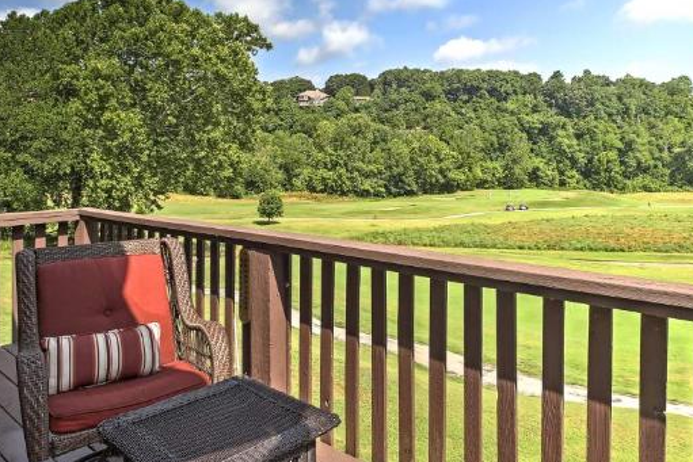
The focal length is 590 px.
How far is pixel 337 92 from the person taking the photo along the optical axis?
38196mm

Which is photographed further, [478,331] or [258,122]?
[258,122]

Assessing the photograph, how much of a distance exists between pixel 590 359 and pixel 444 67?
4337cm

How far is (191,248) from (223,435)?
2.04 m

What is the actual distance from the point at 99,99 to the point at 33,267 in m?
18.7

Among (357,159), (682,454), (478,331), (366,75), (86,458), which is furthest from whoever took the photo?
(366,75)

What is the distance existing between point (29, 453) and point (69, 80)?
2025 cm

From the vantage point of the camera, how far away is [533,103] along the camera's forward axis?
36.8m

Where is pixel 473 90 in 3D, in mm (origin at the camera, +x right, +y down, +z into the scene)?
(8453, -9518, 37660)

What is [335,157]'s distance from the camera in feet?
104

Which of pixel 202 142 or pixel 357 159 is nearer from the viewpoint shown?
pixel 202 142

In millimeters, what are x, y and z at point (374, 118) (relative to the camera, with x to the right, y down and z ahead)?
(1692, -6830, 33973)

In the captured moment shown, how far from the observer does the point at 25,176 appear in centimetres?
1971

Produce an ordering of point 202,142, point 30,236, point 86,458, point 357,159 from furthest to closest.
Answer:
point 357,159 > point 202,142 > point 30,236 > point 86,458

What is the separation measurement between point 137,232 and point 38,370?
1888mm

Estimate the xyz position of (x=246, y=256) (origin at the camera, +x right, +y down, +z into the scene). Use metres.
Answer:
(-0.51, 0.11, 3.08)

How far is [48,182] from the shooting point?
20013 mm

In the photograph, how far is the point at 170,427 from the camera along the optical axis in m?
1.85

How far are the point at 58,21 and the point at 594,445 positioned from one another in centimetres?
2343

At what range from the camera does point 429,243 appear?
29.9m

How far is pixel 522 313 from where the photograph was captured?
16315mm

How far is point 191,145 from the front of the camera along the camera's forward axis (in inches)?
802

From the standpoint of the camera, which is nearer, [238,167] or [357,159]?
[238,167]
